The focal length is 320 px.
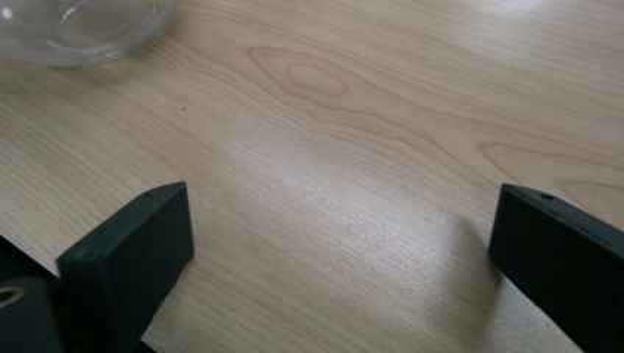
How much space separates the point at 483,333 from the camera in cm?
8.7

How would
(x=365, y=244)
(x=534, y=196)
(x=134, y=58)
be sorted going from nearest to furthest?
(x=534, y=196) < (x=365, y=244) < (x=134, y=58)

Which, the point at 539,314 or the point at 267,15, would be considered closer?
the point at 539,314

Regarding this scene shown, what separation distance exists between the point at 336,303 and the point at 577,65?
13.7cm

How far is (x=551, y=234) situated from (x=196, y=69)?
0.128 m

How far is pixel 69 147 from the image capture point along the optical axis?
113 millimetres

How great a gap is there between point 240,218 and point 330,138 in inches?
1.64

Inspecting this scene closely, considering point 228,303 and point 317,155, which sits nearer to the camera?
point 228,303

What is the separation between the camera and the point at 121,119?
11.8 centimetres

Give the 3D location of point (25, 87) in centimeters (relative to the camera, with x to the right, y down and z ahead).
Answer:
(-11.2, -3.5, 12.5)

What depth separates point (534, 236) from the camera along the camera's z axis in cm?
7.0

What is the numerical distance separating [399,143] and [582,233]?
6.2 centimetres

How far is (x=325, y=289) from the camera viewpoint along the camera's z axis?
0.093 metres

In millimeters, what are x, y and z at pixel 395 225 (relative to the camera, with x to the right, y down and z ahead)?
(26, 16, 101)

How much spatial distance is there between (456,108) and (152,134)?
0.114 m

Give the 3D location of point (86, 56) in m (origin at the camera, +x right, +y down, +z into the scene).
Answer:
(-0.084, -0.045, 0.119)

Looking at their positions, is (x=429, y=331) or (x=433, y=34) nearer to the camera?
(x=429, y=331)

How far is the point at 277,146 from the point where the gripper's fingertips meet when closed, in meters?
0.027

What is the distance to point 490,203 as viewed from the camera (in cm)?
10.4

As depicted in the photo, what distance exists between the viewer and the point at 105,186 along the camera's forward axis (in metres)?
0.107

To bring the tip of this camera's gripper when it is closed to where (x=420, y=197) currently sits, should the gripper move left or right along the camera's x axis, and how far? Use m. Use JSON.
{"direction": "right", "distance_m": 0.027}

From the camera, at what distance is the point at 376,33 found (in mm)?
138

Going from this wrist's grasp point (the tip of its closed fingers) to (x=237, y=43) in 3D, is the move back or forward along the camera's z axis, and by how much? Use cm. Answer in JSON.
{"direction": "forward", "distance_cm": 2.3}

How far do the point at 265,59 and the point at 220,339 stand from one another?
103 mm

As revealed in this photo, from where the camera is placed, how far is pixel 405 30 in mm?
139

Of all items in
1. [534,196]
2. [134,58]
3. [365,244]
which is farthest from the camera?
[134,58]

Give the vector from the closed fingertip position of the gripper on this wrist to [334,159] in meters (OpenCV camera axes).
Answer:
(-0.001, -0.012, -0.001)
